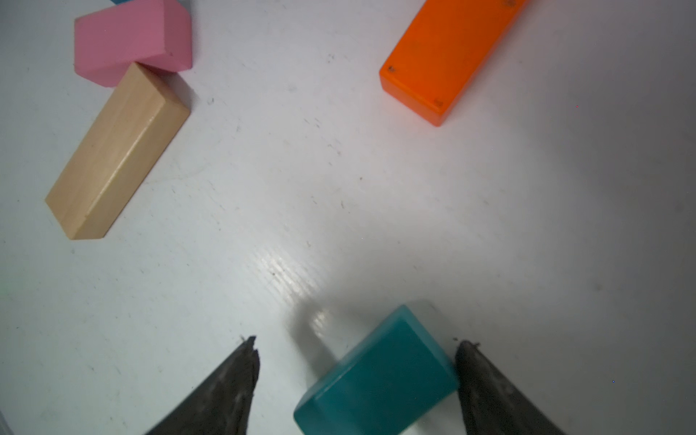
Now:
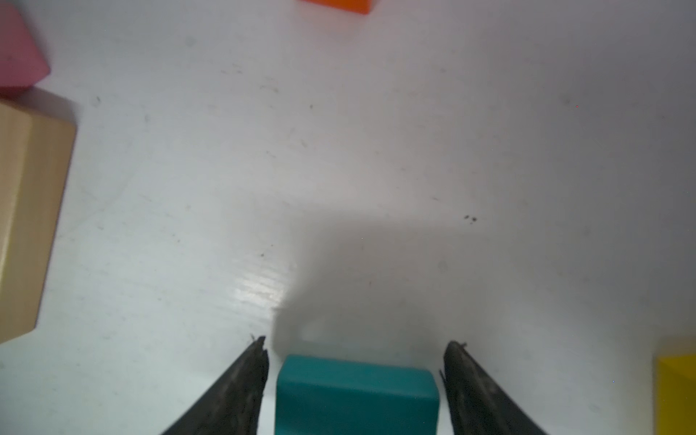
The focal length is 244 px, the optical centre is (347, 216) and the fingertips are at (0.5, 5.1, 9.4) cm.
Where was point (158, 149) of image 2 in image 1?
[236, 154]
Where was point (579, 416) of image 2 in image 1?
out of view
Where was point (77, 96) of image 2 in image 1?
[200, 91]
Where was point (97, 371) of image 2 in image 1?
[125, 292]
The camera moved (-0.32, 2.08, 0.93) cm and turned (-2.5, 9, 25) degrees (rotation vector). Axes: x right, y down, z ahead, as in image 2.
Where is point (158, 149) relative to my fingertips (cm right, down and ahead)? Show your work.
In image 1: (236, 154)
Lens distortion: small
Corrected for the turn = (236, 154) rotated by (2.5, -9, -25) degrees = (165, 204)
Parallax in y = 204 - 149 = 55 px
Pixels from centre = 204 - 216 = -12 px
Depth = (focal length * move down - pixels from centre * move ahead) / parallax = (244 * 2.08 - (-12) * 0.93) / 55 = (507.52 - (-11.16)) / 55 = 518.68 / 55 = 9.4 cm
Right of the camera ≈ -7.3 cm
Down from the camera ≈ -2.4 cm
Offset = (right, down, depth) - fingertips = (-7.3, -2.4, 9.4) - (0.5, 5.1, 9.4) = (-7.8, -7.5, 0.0) cm
Between the fingers? no
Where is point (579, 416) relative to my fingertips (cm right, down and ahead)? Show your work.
In image 1: out of view, so can't triangulate
Estimated depth ≈ 10.1 cm
Right of the camera ≈ 9.6 cm
Down from the camera ≈ 7.7 cm
Offset = (right, down, depth) - fingertips = (9.6, 7.7, 10.1) - (0.5, 5.1, 9.4) = (9.1, 2.6, 0.7) cm
Between the fingers? no
